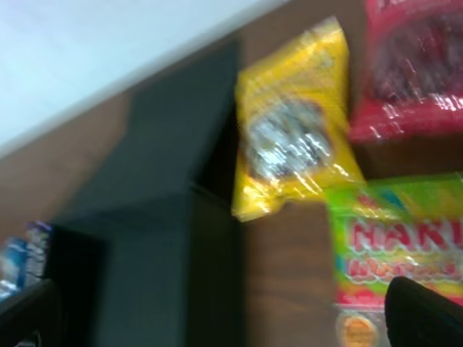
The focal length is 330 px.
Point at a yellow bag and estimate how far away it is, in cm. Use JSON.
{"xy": [297, 159], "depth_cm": 26.6}
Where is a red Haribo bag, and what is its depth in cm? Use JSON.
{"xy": [445, 85], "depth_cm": 21.9}
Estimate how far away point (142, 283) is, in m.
0.35
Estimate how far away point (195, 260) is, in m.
0.24
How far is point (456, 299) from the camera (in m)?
0.19
